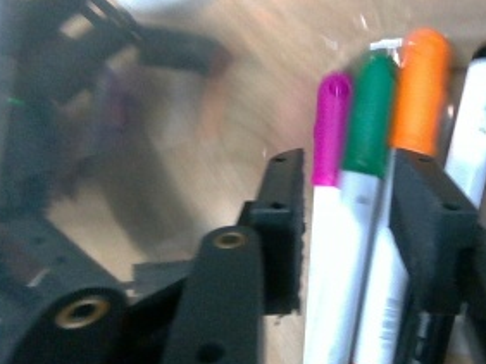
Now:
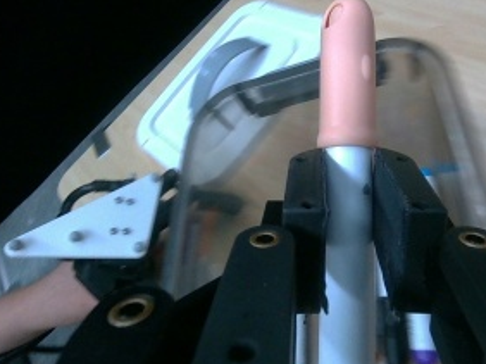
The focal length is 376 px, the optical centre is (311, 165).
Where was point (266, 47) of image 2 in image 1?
out of view
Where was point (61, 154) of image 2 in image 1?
out of view
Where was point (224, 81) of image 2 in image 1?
out of view
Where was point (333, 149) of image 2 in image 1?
moved
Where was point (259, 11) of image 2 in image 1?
out of view
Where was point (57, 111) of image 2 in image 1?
out of view
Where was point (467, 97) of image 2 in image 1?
out of view
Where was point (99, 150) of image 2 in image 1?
out of view
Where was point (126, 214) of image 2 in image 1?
moved
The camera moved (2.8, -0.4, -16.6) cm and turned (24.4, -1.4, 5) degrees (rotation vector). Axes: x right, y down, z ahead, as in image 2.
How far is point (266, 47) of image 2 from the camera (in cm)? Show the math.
Match in image 1: out of view, so can't triangulate
Estimated depth ≈ 44.8 cm
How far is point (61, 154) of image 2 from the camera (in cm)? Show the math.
Match in image 1: out of view, so can't triangulate
Estimated depth ≈ 76.1 cm
